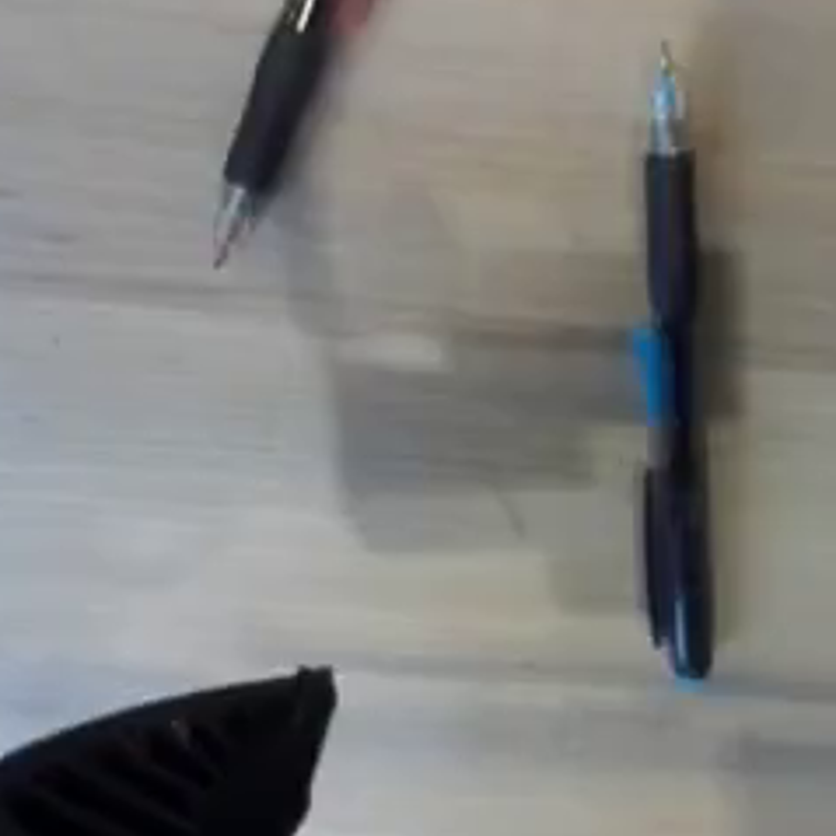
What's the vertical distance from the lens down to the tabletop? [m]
0.292 m
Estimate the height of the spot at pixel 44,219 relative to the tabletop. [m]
0.000 m
